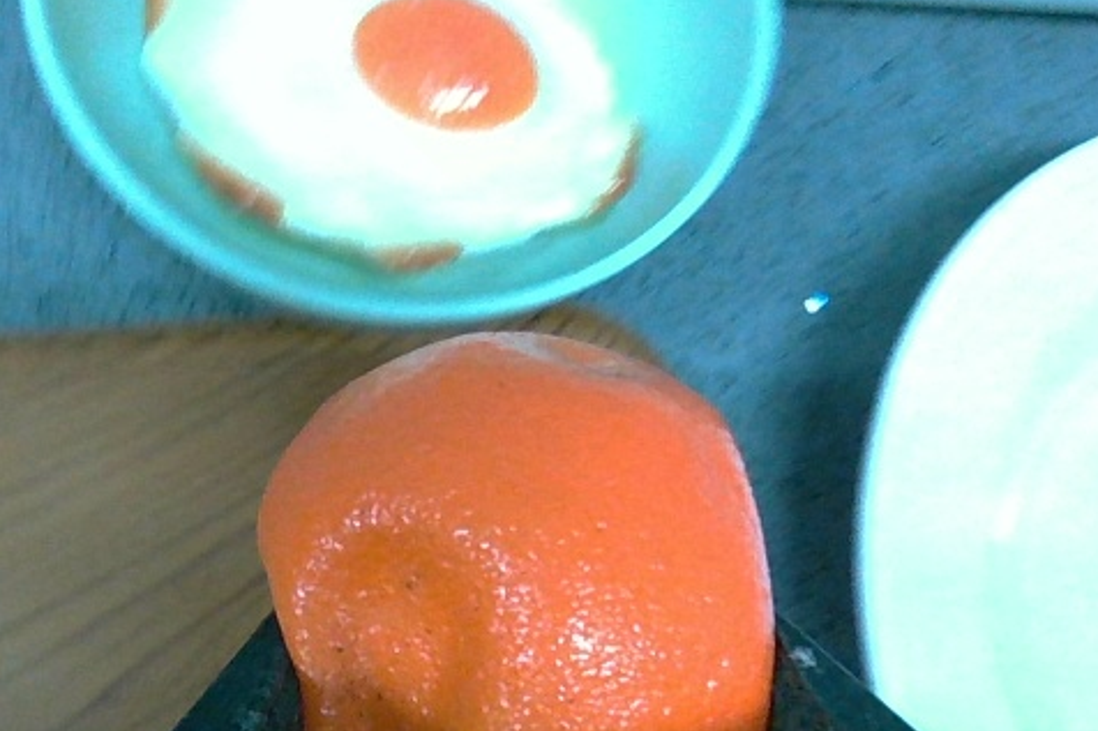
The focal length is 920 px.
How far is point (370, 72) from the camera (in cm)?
18.2
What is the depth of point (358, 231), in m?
0.172
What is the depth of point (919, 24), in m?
0.232
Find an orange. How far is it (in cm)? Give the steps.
Location: (520, 632)
Endpoints: (298, 677), (772, 607)
Size in pixels = √((772 - 298)² + (677 - 607)²) = 479 px
Real size ≈ 4.7 cm
Depth = focal length · real size / size in pixels = 920 · 4.7 / 479 = 9.0 cm
